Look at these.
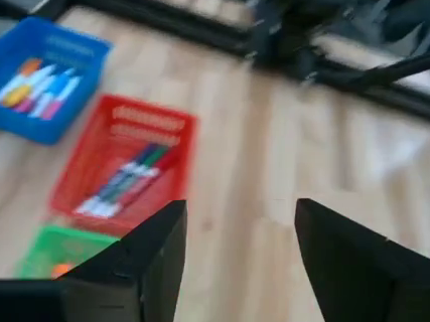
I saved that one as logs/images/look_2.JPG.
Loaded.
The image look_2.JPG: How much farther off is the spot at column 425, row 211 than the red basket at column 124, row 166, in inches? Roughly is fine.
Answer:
About 4 inches further away.
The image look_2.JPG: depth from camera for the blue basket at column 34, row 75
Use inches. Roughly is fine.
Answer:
Roughly 16 inches.
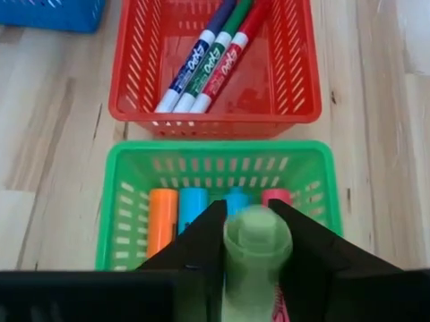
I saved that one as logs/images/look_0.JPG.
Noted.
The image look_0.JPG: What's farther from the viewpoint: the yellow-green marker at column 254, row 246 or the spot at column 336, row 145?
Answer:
The spot at column 336, row 145 is further.
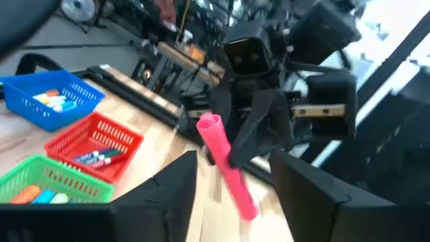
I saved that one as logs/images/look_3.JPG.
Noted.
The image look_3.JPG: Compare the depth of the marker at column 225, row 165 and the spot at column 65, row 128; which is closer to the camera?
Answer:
The marker at column 225, row 165 sits closer.
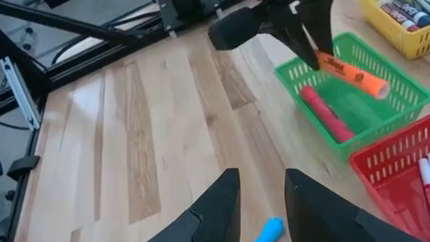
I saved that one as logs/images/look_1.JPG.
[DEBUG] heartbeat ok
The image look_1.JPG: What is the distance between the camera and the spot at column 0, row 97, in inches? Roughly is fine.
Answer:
Looks like 29 inches.
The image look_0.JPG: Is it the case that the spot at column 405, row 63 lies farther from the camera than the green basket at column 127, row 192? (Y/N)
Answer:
Y
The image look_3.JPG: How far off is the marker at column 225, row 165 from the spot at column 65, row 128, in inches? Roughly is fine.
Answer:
I get 16 inches.
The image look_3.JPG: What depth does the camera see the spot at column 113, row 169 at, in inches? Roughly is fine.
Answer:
About 16 inches.
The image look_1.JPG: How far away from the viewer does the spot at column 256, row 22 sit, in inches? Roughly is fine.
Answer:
12 inches from the camera.
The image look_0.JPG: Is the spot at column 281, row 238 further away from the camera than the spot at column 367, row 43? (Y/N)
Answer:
N
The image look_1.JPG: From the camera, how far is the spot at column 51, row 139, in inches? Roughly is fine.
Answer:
It's 24 inches away.
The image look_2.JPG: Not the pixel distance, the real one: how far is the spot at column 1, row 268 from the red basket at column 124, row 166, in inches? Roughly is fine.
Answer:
roughly 6 inches
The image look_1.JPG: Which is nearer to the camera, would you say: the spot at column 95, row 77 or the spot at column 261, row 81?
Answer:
That's the spot at column 261, row 81.
